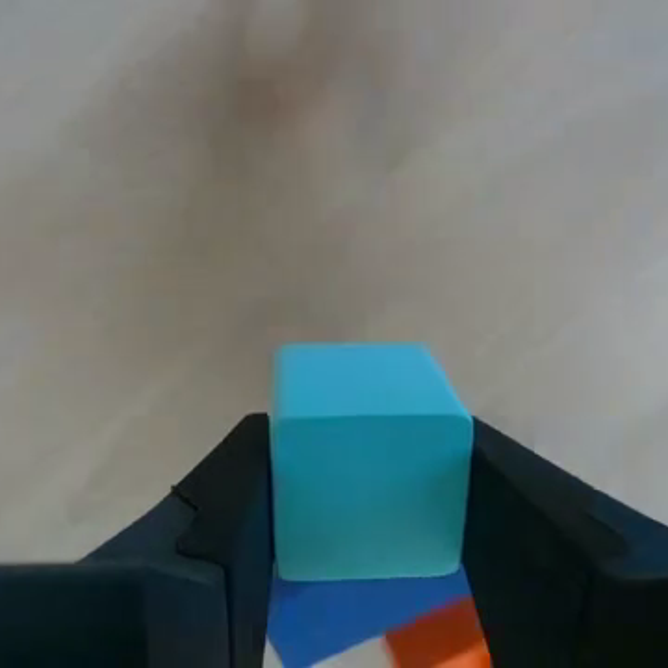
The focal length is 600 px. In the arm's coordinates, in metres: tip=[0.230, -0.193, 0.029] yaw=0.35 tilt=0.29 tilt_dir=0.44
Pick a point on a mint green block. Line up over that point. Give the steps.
Mint green block: at (366, 461)
Going straight down, the gripper lands at: (357, 444)
Offset right in the image: about -0.007 m
Offset up in the image: about 0.008 m, ignoring height (the point only appears below the landing spot because of the viewpoint)
Image right, in the arm's axes = (cos(yaw), sin(yaw)) = (cos(0.35), sin(0.35)) = (0.939, 0.343)
Image up, in the arm's axes = (-sin(yaw), cos(yaw)) = (-0.343, 0.939)
Move = offset right * image right + offset up * image up = -0.007 * (0.939, 0.343) + 0.008 * (-0.343, 0.939) = (-0.009, 0.005) m
Target = tip + move = (0.230, -0.193) + (-0.009, 0.005) = (0.221, -0.188) m
Distance to move = sqrt((-0.009)^2 + 0.005^2) = 0.010 m
Lined up before moving (within 0.02 m)? 0.010 < 0.02, so yes
